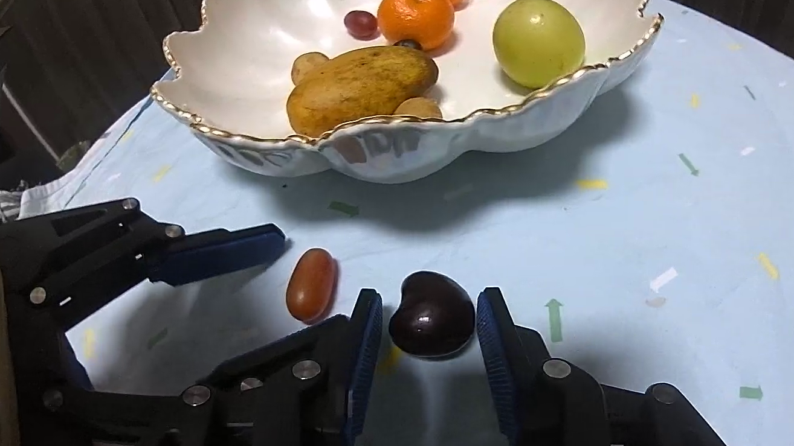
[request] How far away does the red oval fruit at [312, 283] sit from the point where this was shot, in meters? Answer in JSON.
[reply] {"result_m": 0.132}
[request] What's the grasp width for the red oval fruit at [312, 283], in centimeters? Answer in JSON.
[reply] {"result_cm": 1.9}
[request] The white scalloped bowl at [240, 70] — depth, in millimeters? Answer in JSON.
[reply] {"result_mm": 214}
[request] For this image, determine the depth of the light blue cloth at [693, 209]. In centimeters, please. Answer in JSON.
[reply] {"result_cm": 13.9}
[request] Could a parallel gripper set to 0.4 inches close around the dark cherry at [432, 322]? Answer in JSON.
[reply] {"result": false}
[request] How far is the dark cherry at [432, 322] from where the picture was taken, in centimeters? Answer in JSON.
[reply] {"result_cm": 11.0}
